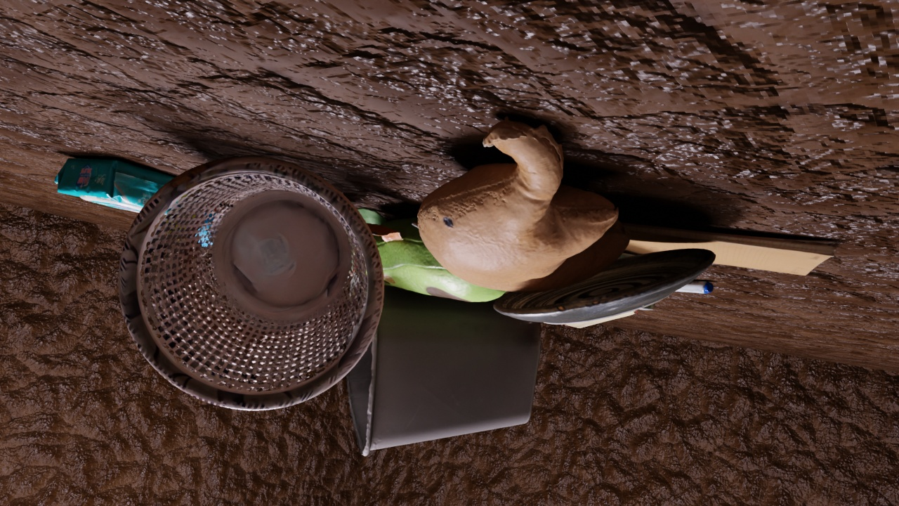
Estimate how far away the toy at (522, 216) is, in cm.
44.3
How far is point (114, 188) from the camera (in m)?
0.763
